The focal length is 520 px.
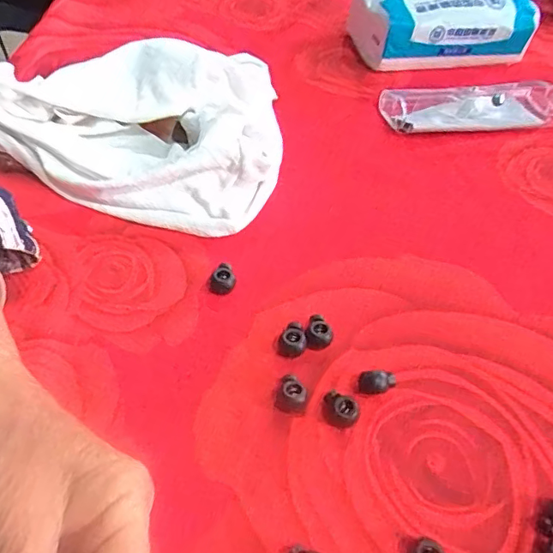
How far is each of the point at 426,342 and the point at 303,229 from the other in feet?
0.372

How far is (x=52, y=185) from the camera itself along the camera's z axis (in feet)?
1.132

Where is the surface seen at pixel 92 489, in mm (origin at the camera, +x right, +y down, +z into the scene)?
(-65, 76, 183)

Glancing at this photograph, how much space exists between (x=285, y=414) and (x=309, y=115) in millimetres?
279

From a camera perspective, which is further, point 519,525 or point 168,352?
point 168,352

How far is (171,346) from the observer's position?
28.8cm

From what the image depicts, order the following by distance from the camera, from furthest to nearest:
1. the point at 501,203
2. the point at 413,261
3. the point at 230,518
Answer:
the point at 501,203 → the point at 413,261 → the point at 230,518

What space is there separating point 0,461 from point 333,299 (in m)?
0.199

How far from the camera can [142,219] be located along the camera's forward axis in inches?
13.54

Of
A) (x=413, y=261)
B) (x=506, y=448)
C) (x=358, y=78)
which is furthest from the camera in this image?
(x=358, y=78)

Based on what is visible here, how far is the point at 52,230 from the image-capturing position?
0.330 meters

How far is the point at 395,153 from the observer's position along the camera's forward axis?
0.414m

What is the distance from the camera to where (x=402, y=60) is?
48.3cm

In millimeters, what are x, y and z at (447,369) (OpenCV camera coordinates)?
(94, 52, 288)

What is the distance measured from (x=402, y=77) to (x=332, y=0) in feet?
0.556

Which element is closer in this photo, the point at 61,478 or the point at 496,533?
the point at 61,478

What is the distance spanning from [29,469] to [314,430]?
5.29 inches

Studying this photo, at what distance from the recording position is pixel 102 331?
290 mm

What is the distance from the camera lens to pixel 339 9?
586 mm

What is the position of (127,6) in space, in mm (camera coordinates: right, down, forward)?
(-160, -289, 554)

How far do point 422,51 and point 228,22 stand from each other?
8.12 inches

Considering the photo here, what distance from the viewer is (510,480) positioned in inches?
9.87

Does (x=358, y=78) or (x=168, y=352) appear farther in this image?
(x=358, y=78)
